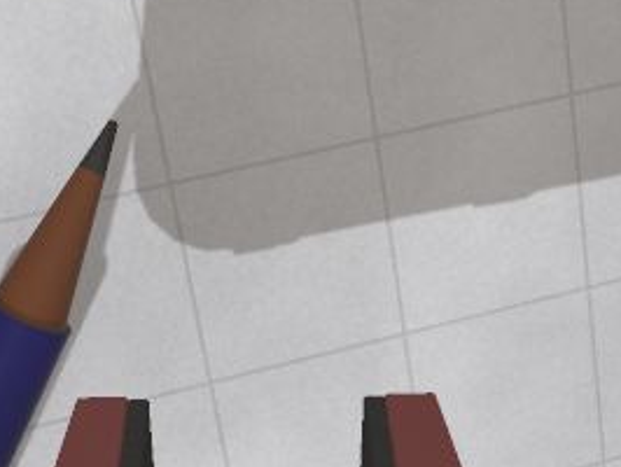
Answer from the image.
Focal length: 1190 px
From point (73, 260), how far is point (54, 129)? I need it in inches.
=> 0.7 inches
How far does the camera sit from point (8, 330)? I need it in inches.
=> 5.9 inches
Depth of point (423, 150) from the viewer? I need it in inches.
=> 6.8 inches
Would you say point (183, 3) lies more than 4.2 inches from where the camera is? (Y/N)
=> Y
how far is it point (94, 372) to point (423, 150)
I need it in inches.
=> 2.2 inches
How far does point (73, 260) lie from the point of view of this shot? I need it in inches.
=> 6.0 inches
